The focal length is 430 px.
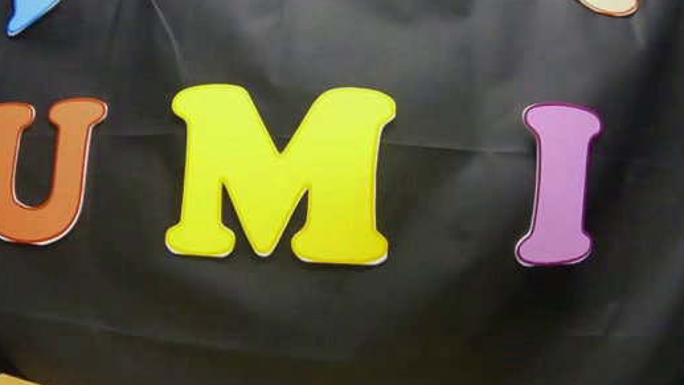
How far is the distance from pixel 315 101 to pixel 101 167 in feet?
1.147

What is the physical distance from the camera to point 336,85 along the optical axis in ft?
1.938

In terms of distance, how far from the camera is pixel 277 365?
577 mm

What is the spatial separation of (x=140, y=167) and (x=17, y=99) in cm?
32.8

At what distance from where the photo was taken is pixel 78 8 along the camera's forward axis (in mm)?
592

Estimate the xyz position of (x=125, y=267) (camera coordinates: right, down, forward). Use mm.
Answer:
(-332, 124, 570)

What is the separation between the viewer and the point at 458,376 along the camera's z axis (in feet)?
1.969

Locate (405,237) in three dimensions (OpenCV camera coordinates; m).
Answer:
(0.090, 0.072, 0.584)

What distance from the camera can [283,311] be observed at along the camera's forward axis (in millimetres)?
576

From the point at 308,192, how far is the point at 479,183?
24.7 cm

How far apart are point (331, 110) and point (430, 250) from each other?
0.878ft

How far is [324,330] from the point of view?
0.579m

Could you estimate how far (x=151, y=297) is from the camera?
0.569m

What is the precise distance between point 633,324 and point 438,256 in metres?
0.401

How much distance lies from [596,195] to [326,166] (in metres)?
0.436

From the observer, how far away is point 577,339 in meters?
0.596

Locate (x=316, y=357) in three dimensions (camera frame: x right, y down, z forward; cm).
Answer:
(-3.9, 27.8, 57.9)

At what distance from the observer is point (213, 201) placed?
22.72 inches
